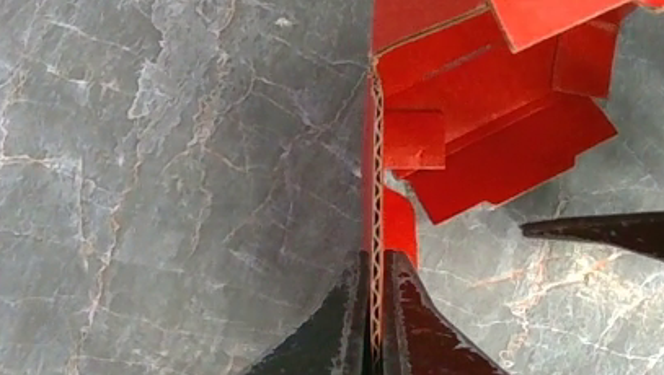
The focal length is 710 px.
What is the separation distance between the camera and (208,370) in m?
0.240

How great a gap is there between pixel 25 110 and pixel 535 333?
0.624ft

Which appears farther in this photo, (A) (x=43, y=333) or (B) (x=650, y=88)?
(B) (x=650, y=88)

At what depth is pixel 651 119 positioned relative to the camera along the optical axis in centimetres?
25.7

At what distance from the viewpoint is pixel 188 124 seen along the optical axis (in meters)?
0.239

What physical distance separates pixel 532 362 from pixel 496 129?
86mm

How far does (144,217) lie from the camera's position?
238mm

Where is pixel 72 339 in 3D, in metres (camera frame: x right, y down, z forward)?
(-0.083, 0.049, 0.236)

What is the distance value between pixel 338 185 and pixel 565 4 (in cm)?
14.8

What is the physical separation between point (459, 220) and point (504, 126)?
37mm

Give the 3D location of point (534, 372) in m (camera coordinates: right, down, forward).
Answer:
(0.074, 0.067, 0.252)

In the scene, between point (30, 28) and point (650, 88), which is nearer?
point (30, 28)

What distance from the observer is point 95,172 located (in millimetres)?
236

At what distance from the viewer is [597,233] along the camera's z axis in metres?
0.204

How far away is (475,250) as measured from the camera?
25.0 centimetres

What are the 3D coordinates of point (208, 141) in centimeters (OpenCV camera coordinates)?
(-4.1, -1.6, 24.0)

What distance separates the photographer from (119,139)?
0.778 ft

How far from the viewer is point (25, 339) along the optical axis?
234mm

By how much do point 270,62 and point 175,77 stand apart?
3.2 cm

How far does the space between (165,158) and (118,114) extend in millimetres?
21
